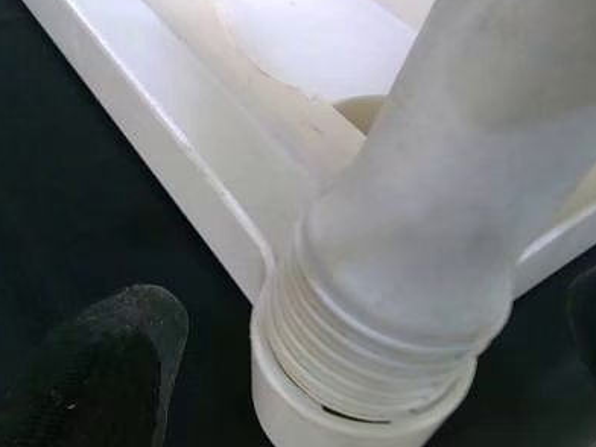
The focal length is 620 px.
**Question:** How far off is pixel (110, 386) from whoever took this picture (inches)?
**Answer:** around 2.9 inches

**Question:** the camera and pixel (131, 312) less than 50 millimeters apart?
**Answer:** nope

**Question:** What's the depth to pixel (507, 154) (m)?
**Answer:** around 0.096 meters

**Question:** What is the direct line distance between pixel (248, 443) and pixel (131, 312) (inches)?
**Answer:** around 3.8 inches

